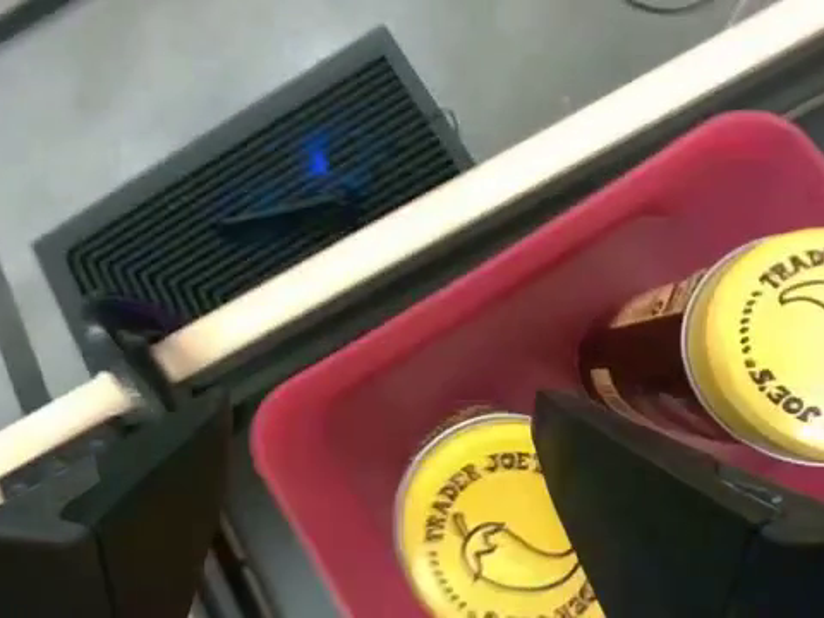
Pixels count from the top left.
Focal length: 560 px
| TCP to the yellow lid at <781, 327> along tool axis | 0.008 metres. |
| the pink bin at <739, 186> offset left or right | 0.123 metres right. |
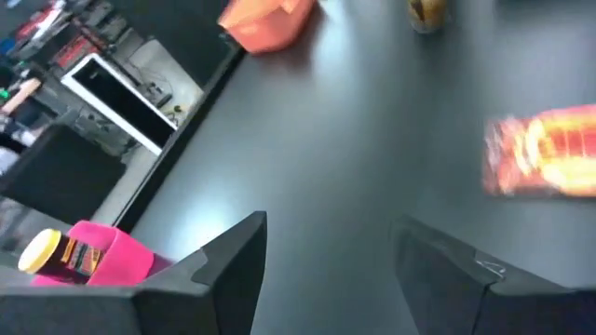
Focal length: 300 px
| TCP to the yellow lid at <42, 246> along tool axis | 0.200 metres. |
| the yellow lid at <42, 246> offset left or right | 0.313 metres left. |
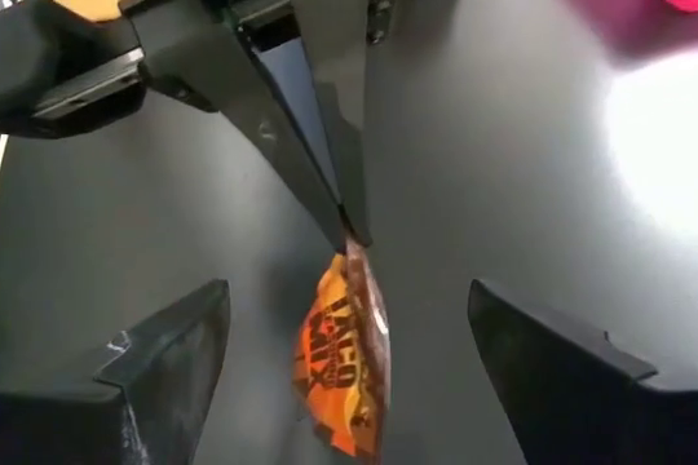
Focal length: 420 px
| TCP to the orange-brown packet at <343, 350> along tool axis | 0.019 metres. |
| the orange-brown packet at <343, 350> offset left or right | 0.003 metres left. |
